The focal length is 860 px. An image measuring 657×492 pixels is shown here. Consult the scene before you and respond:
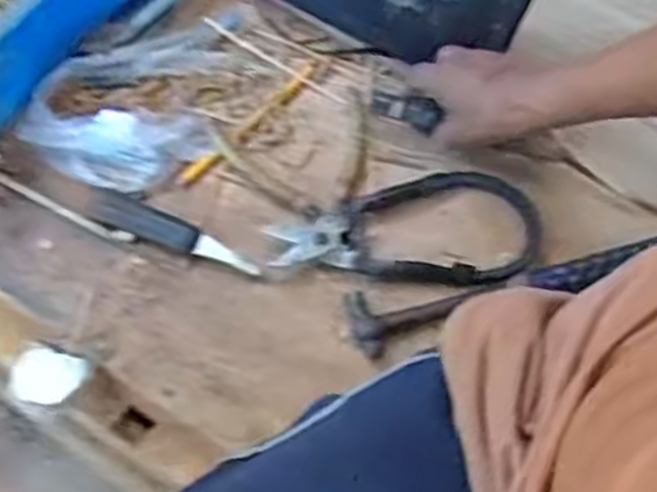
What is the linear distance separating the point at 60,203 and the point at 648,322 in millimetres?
437

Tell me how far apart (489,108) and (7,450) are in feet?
1.894

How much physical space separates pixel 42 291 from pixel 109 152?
12.0 centimetres

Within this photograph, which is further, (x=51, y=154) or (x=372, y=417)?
(x=51, y=154)

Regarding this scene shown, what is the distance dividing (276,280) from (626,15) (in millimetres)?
332

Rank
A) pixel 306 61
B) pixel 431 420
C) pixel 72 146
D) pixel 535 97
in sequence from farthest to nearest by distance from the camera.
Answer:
pixel 306 61 → pixel 72 146 → pixel 535 97 → pixel 431 420

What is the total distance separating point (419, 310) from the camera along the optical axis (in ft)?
2.108

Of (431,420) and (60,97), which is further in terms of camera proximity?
(60,97)

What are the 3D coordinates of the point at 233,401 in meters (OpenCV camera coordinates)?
(-0.067, 0.110, 0.598)

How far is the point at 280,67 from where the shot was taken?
0.745 m

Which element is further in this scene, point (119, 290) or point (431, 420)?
point (119, 290)

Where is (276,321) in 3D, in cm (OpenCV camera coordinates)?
(-3.9, 5.6, 63.6)

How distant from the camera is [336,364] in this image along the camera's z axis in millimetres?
621

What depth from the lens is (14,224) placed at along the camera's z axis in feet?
2.114

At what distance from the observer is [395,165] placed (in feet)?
2.359

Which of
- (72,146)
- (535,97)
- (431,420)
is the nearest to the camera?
(431,420)

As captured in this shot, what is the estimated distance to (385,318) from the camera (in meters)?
0.640

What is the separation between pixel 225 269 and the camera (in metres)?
0.645

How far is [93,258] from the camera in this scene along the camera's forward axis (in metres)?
0.636

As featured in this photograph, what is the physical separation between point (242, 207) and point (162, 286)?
9.1 cm

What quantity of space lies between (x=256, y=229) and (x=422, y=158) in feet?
0.514

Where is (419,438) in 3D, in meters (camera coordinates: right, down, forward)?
(0.055, 0.117, 0.519)

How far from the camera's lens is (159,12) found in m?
0.754
